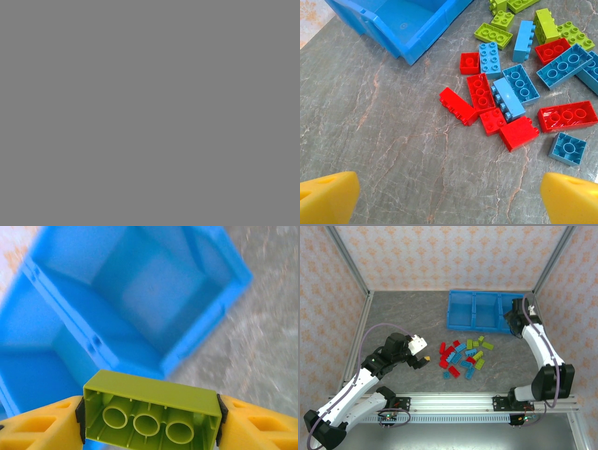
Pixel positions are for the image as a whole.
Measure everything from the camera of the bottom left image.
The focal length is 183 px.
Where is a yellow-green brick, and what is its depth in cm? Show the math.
Pixel: (154, 396)
Edge pixels: (84, 404), (219, 428)
Apparent size = √((219 − 84)² + (428 − 404)²) = 137 px
Actual size ≈ 6.1 cm
Depth = focal length × actual size ÷ apparent size = 183 × 6.1 ÷ 137 = 8.1 cm
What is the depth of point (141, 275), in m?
0.292
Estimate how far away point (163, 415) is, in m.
0.088
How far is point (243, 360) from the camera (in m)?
0.229
